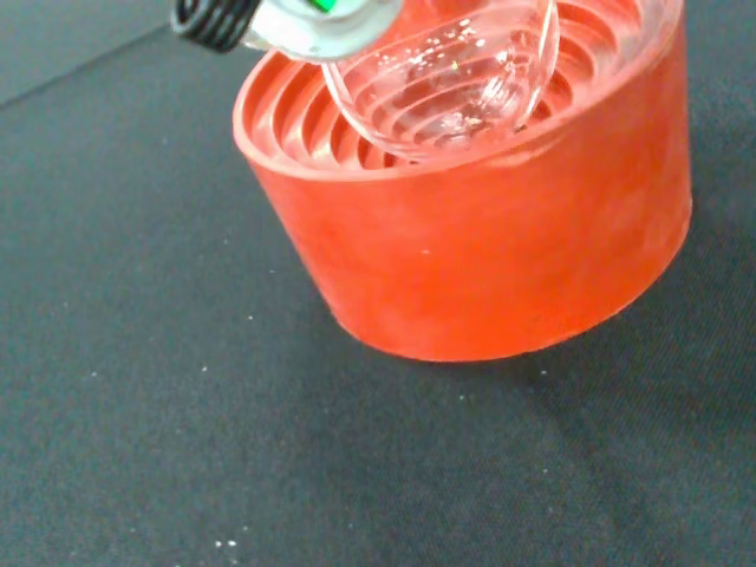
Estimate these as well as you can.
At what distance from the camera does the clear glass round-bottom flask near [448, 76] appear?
14.9 cm
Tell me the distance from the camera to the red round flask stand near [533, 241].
13.1 cm
